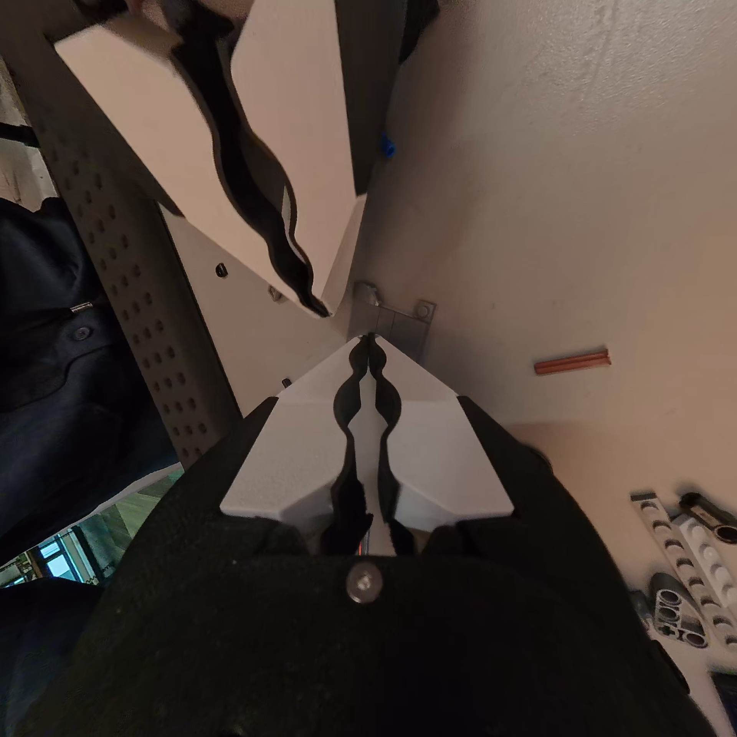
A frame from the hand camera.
1. I want to know how far pixel x=456, y=260 is from the camera. [centimeters]
approx. 12.9 centimeters
2. I want to know how far pixel x=42, y=617 is from the camera. [centimeters]
approx. 25.0 centimeters
3. I want to know how far pixel x=466, y=334 is from the camera. [centimeters]
approx. 13.6 centimeters
4. I want to know how far pixel x=335, y=535 is from the camera. [centimeters]
approx. 19.8 centimeters
